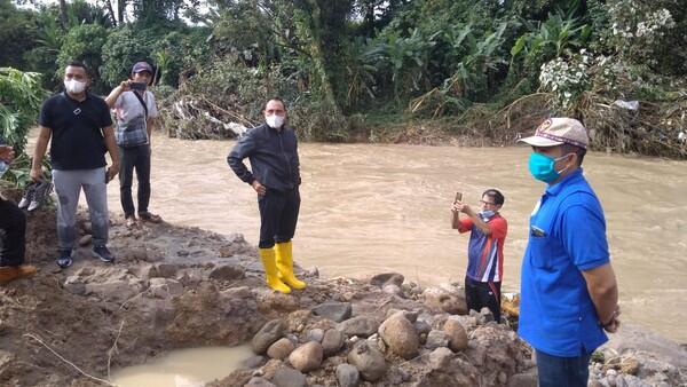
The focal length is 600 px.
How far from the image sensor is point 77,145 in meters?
4.78

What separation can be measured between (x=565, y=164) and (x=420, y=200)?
8177 mm

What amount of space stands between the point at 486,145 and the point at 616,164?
4.12m

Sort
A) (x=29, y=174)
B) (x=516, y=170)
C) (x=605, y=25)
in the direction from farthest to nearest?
(x=605, y=25), (x=516, y=170), (x=29, y=174)

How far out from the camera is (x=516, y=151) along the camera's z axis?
1616 cm

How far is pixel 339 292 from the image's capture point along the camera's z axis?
4.82 m

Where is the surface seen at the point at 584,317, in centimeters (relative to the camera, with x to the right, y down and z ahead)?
(101, 52, 254)

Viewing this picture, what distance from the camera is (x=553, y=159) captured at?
2.60m

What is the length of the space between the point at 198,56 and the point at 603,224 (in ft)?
71.1

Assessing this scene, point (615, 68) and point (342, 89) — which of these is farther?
point (342, 89)

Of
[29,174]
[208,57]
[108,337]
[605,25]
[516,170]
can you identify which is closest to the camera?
[108,337]

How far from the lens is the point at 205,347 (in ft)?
12.7

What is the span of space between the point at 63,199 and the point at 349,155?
11552mm

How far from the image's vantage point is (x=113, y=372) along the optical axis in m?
3.54

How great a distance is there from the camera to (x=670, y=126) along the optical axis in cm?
1421

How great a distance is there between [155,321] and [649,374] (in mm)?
3468

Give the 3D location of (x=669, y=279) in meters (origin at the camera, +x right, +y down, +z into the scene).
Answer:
(3.84, 1.02, 7.11)

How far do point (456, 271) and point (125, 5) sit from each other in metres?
26.9

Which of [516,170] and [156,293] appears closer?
[156,293]

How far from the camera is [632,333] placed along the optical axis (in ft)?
16.9

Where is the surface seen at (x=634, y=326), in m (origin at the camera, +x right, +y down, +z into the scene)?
(2.65, 1.21, 5.48)

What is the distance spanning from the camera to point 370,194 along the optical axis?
11.4 m

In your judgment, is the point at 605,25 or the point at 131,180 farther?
the point at 605,25
